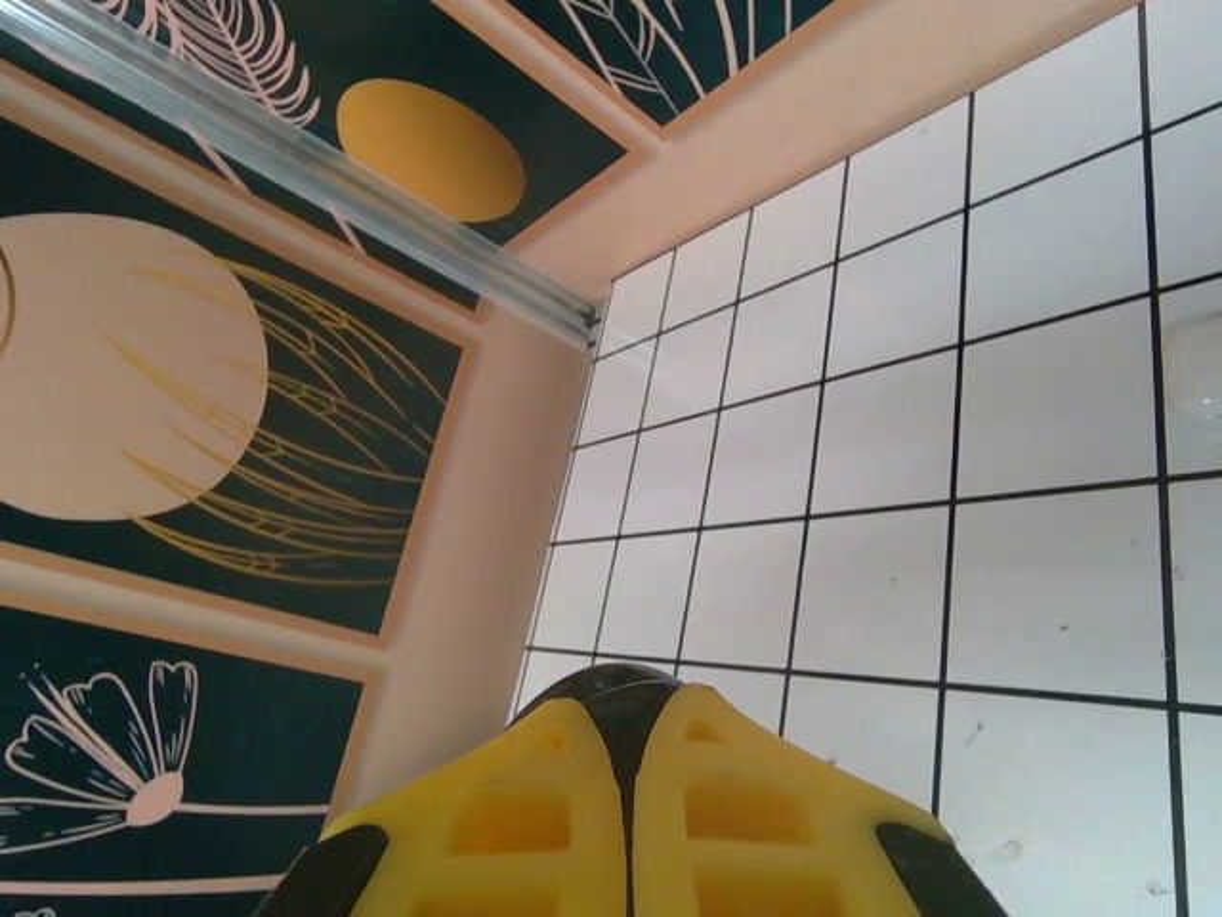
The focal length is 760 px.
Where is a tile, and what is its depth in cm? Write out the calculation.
Pixel: (1058, 574)
Opposite edges: (1056, 495), (1056, 690)
Span in the image = 690 − 495 = 195 px
Actual span ≈ 9.5 cm
Distance = focal length × actual span / span in the image = 760 × 9.5 / 195 = 37.0 cm
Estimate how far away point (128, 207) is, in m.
0.627
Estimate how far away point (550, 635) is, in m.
0.679
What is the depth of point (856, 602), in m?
0.444
